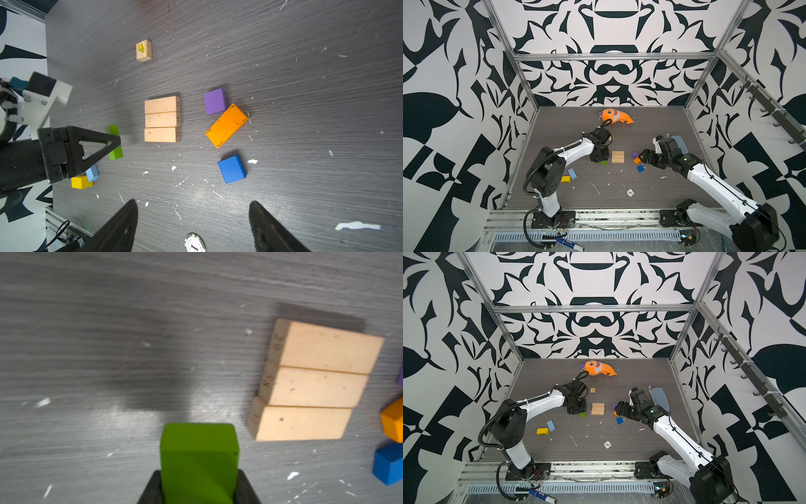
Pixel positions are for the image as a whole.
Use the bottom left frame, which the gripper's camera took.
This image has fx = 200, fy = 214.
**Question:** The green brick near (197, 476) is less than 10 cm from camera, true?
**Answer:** yep

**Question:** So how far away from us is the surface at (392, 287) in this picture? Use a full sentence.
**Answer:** The surface at (392, 287) appears at a camera distance of 14.0 cm.

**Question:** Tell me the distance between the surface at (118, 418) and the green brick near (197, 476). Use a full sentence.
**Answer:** The 3D distance between the surface at (118, 418) and the green brick near (197, 476) comes to 6.7 cm.

